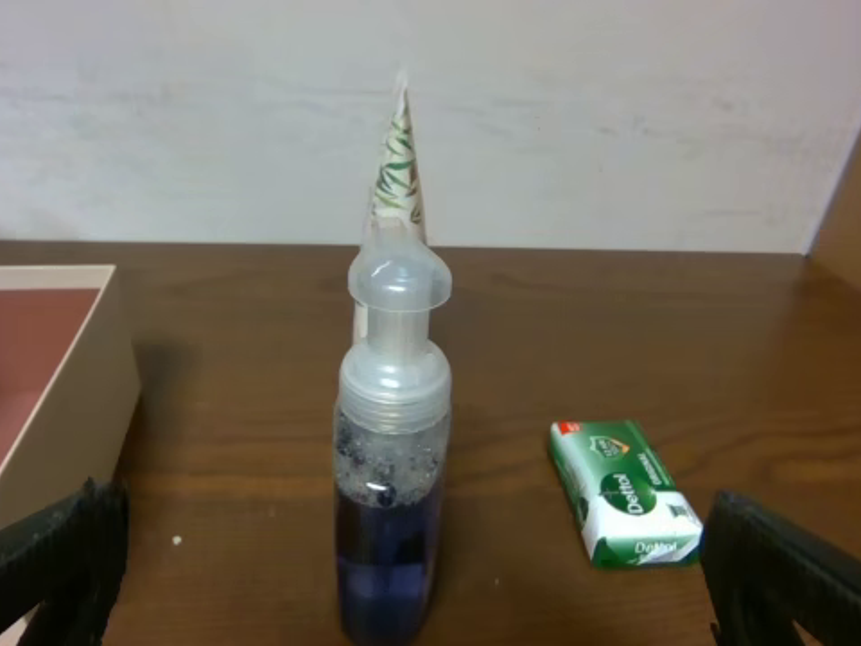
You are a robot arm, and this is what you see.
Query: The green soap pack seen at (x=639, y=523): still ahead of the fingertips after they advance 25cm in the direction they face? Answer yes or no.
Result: No
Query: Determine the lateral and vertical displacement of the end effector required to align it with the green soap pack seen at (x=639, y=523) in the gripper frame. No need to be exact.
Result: Right by 11cm, then down by 14cm
